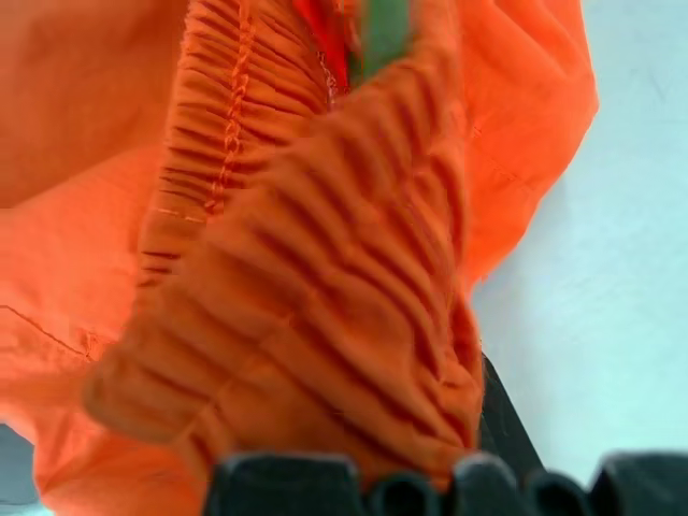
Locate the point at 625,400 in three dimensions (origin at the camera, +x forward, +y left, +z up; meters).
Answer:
(0.190, -0.130, -0.065)

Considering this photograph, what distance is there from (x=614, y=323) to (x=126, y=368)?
201mm

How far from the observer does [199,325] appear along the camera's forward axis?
0.300ft

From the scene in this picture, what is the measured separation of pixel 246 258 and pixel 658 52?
230 millimetres

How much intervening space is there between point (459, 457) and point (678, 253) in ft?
0.600

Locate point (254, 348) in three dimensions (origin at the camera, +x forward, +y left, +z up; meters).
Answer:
(0.091, 0.018, -0.020)

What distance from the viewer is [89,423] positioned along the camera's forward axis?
0.411ft

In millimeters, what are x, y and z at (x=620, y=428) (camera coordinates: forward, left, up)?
(189, -127, -77)

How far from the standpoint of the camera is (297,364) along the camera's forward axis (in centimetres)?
8.8

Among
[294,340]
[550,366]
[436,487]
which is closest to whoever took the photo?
[436,487]

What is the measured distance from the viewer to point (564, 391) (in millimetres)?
189

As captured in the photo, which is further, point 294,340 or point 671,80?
point 671,80

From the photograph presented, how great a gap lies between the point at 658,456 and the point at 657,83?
0.708 ft

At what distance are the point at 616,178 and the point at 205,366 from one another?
201mm

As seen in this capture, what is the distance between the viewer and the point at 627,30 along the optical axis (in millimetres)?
204

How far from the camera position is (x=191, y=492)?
9.9 cm

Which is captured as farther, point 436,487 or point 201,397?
point 201,397

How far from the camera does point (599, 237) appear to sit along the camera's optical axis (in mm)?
196

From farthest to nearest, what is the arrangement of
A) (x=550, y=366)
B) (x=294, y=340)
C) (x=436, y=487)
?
(x=550, y=366) → (x=294, y=340) → (x=436, y=487)

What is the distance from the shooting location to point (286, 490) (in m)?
0.051

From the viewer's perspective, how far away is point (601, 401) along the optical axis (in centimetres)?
18.9

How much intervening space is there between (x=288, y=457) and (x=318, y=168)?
6.7cm
